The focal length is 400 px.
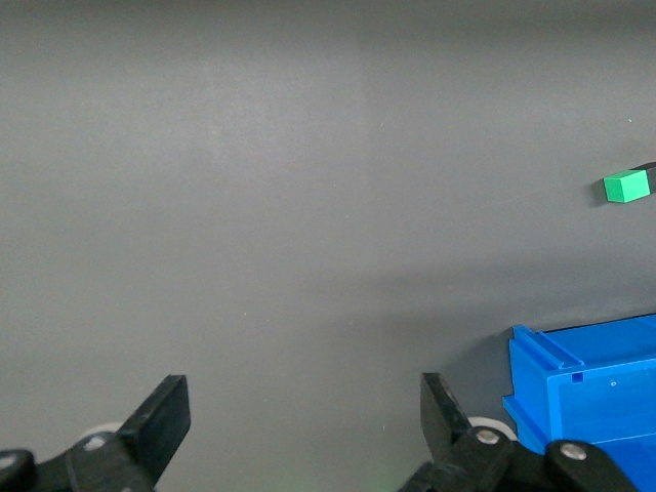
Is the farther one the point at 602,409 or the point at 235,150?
the point at 602,409

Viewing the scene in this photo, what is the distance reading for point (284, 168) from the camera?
0.562 metres

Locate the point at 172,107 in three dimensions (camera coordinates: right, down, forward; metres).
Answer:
(-0.219, -0.198, 0.546)

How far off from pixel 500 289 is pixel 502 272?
0.088 ft

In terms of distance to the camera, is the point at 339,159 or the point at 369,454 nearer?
the point at 339,159

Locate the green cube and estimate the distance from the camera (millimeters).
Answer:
(625,187), 531 millimeters

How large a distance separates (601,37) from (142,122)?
637mm

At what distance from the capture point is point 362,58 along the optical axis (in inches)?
21.11

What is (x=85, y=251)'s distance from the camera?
582 millimetres

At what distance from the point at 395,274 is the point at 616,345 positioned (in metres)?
0.305

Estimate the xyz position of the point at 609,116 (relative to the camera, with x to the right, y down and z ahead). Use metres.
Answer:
(0.389, -0.188, 0.551)

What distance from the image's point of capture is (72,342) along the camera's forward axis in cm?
60.7

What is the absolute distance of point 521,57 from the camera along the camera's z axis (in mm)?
537

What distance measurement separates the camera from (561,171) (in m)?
0.564

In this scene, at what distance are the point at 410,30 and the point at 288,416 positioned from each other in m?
0.596

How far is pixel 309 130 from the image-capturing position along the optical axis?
21.77 inches

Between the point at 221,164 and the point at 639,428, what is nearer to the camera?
the point at 221,164

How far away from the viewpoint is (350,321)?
1.977ft
